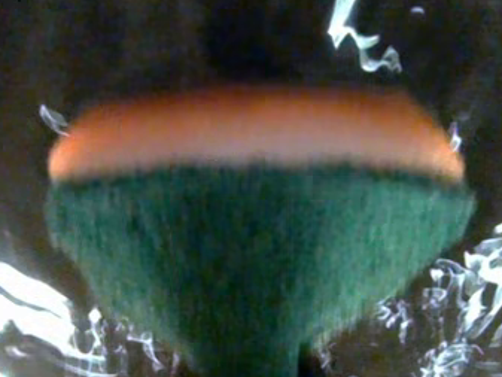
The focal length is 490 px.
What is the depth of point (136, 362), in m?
0.102
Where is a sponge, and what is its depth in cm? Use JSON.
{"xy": [258, 257], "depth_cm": 7.7}
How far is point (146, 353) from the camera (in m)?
0.102
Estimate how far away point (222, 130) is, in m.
0.079
